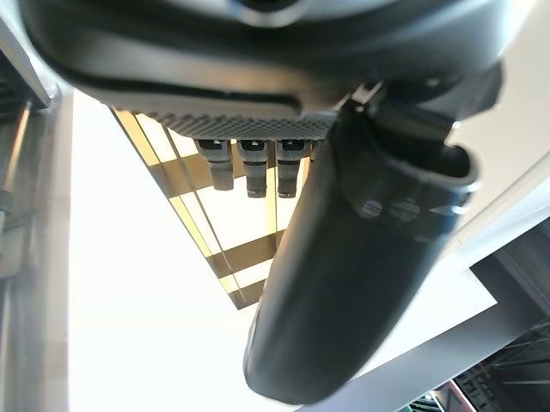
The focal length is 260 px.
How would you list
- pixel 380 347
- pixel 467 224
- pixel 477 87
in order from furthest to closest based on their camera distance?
1. pixel 467 224
2. pixel 380 347
3. pixel 477 87

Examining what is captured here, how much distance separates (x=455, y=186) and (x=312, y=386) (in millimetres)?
73

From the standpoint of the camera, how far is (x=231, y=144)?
0.13 meters

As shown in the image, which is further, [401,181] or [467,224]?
[467,224]

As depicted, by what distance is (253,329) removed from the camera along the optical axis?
0.09 metres

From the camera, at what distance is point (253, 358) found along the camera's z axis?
8.9cm

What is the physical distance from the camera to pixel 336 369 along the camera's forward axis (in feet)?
0.26

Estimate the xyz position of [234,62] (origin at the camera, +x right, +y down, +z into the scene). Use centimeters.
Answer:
(-0.9, -2.8, 4.8)

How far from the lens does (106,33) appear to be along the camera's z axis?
0.04 meters

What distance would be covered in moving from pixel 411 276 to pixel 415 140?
30 mm

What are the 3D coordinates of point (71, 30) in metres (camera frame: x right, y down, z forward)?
(-0.035, -0.031, 0.043)

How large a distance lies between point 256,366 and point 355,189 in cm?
7.0

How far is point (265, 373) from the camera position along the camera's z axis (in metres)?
0.09

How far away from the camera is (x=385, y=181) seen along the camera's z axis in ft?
0.17

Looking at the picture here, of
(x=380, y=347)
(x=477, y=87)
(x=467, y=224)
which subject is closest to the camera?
(x=477, y=87)

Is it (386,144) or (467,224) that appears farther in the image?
(467,224)

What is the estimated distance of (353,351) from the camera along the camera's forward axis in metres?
0.07

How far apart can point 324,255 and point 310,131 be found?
0.04 metres

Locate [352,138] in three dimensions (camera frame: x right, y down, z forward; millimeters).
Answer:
(14, -16, 53)

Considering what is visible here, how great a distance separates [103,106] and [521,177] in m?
0.93

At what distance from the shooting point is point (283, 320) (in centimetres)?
7.4
